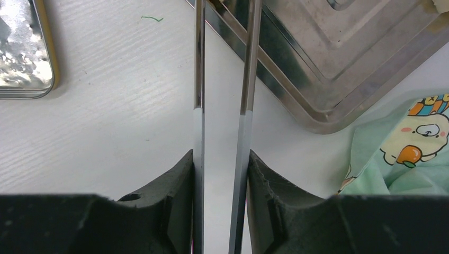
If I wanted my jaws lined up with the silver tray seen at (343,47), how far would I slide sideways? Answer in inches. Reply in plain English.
Maybe 4.3 inches to the right.
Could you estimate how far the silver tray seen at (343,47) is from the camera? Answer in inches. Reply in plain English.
8.0 inches.
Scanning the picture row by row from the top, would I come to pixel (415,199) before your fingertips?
No.
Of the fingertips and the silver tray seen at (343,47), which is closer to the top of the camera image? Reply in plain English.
The silver tray seen at (343,47) is closer to the top edge than the fingertips.
